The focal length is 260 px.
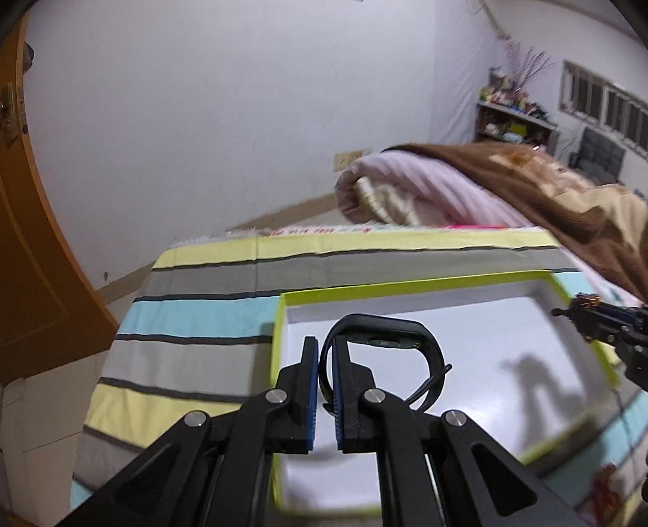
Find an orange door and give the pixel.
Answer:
(15, 238)

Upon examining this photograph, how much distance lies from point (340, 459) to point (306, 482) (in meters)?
0.03

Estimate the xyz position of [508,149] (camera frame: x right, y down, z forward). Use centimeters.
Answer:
(69.3, -44.2, 74.9)

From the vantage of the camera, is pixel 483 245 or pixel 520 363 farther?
pixel 483 245

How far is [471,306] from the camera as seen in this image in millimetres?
212

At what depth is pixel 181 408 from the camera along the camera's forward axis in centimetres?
14.5

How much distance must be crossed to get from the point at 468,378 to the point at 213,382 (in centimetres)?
18.7

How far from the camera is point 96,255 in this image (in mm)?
825

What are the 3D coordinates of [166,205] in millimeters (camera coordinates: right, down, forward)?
(-654, -248, 941)

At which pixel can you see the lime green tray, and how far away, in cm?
(418,284), 20.1 cm

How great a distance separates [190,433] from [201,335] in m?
0.16

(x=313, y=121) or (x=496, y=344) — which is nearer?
(x=496, y=344)

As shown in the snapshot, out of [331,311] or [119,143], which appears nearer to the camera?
[331,311]

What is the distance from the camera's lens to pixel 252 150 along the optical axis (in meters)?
1.03

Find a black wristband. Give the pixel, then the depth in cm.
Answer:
[385, 341], 13.0 cm

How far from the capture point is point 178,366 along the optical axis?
172 millimetres

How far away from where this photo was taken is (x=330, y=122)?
3.774ft

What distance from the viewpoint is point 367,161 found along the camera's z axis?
573mm

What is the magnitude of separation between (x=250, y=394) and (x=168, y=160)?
1.02 meters

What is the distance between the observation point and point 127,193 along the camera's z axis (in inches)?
31.96
